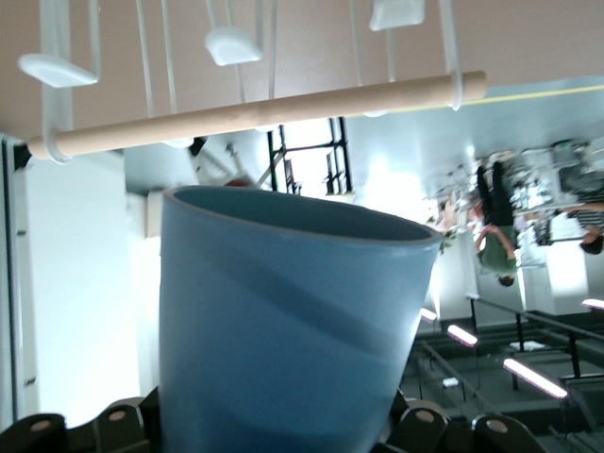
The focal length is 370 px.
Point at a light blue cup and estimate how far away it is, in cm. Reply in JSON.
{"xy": [293, 294], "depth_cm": 7.2}
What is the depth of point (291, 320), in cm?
7.4
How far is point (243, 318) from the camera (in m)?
0.075
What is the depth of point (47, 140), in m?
0.204
